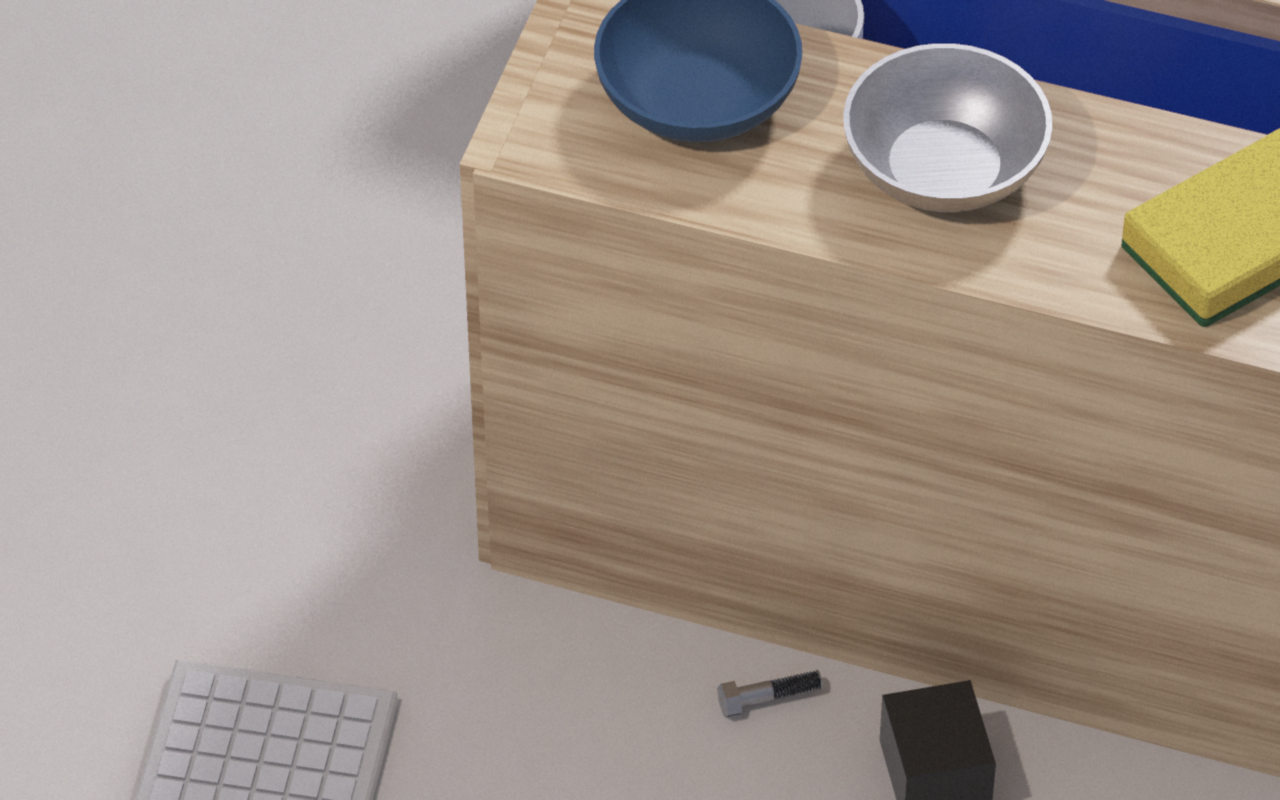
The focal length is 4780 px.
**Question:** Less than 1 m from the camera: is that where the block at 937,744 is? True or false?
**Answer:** false

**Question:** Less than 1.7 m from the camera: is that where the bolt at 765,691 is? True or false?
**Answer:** false

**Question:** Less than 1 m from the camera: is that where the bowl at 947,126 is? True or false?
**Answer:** false

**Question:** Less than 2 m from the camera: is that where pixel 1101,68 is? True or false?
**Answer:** false

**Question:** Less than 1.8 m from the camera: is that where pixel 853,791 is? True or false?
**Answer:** false

